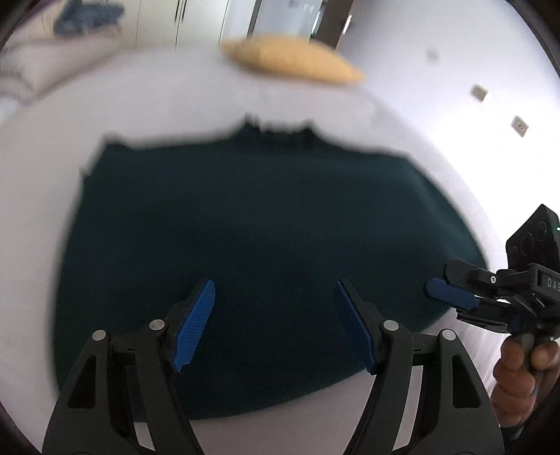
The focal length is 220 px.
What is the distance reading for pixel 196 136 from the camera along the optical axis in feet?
0.717

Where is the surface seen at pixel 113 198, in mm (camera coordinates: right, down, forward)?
(-127, -23, 140)

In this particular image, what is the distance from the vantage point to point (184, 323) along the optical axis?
0.074 metres

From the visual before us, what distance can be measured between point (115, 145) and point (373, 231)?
27.7 cm

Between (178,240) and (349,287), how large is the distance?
0.108 metres

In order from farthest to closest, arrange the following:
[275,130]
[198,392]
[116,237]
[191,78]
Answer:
[191,78], [275,130], [116,237], [198,392]

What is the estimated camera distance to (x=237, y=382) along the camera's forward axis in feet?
0.309

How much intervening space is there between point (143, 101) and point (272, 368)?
38.8 centimetres

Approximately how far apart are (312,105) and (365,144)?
14.2 cm

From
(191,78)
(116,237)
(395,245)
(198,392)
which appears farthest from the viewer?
(191,78)

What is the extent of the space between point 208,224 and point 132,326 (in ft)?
0.276

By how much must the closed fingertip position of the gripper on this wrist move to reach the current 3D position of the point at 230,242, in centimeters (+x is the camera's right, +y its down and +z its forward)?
(-2.7, -2.5, 1.0)

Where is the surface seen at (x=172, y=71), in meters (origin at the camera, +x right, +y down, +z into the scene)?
(-0.250, -0.393, 0.396)

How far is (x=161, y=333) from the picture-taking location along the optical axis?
0.065 m

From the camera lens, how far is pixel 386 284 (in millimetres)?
151

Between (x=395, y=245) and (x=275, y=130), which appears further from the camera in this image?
(x=275, y=130)

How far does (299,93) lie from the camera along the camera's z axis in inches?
16.29

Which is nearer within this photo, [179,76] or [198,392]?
[198,392]

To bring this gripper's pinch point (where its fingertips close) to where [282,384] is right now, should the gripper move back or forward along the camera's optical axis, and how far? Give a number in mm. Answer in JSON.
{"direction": "back", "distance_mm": 31}

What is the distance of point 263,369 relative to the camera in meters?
0.102

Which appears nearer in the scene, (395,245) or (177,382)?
(177,382)

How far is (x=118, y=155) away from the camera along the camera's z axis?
0.558ft

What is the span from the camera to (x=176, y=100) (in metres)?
0.278

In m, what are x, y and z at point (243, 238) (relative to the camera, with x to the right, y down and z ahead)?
(-0.019, 0.007, 0.144)

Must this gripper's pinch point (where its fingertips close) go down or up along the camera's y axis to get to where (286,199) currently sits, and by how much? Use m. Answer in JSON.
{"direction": "up", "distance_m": 0.058}

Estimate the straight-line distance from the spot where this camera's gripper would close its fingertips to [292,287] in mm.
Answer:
14

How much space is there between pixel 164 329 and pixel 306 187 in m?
0.159
